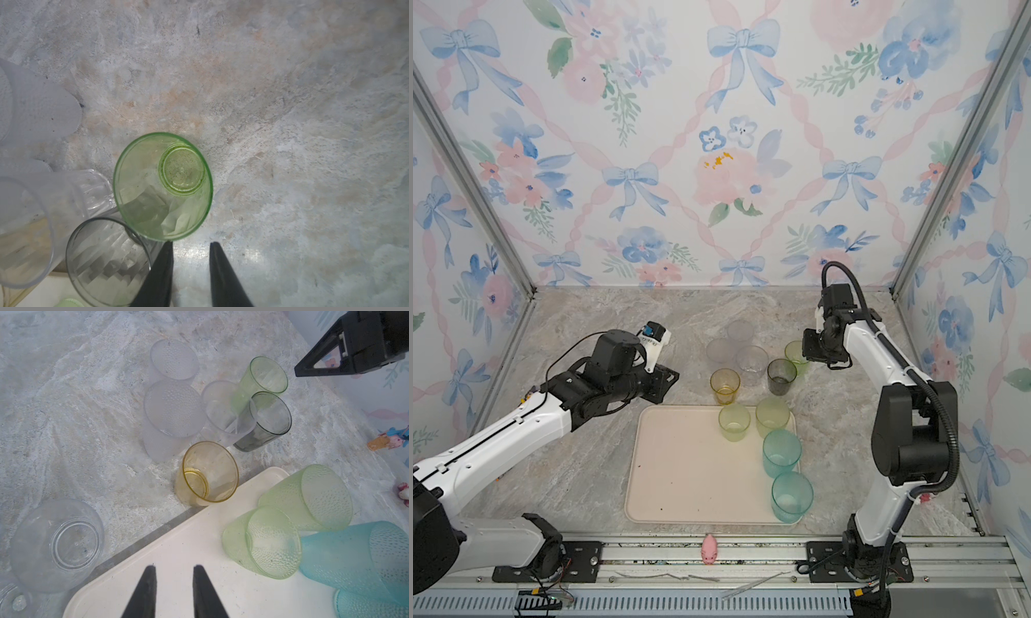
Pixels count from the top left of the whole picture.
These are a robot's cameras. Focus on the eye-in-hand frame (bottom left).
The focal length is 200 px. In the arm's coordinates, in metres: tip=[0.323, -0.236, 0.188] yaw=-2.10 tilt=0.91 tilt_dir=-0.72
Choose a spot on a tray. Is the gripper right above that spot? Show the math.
Tray: at (174, 540)
Where the gripper would land: (143, 564)
Error right in the image ≈ 0.041 m
Error up in the image ≈ 0.027 m
Image right, in the arm's axes = (cos(yaw), sin(yaw)) = (cos(-2.10), sin(-2.10)) = (-0.505, -0.863)
Image up, in the arm's axes = (-sin(yaw), cos(yaw)) = (0.863, -0.505)
Move = error right · image right + error up · image up = 0.041 · (-0.505, -0.863) + 0.027 · (0.863, -0.505) = (0.003, -0.049) m
Goal = tip + move = (0.323, -0.236) + (0.003, -0.049) = (0.326, -0.285) m
Distance to move = √(0.003² + (-0.049)²) = 0.049 m
Lined up (within 0.02 m)? 0.049 ≥ 0.02, so no
